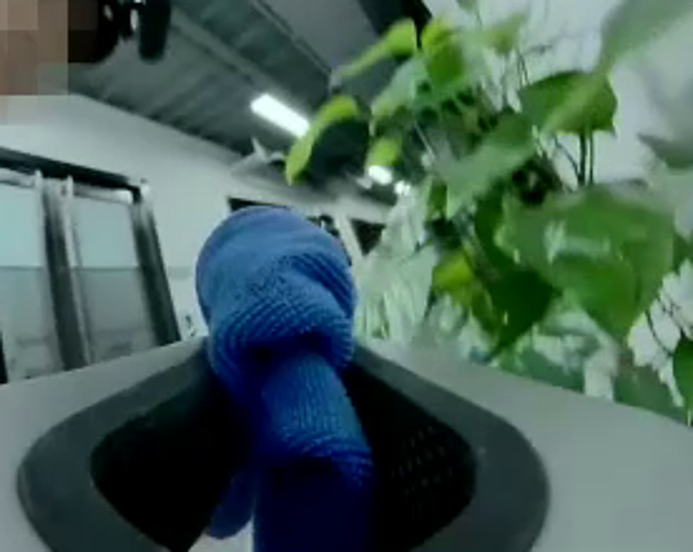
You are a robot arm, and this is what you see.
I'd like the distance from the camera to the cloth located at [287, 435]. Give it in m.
0.08 m

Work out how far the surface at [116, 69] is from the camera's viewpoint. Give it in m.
2.45 m

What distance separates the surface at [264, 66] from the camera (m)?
3.15 m

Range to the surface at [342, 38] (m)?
2.74 m

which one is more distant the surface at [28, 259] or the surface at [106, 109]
the surface at [106, 109]

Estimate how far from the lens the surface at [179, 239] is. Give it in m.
3.23 m

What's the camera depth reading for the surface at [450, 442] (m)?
0.07 m

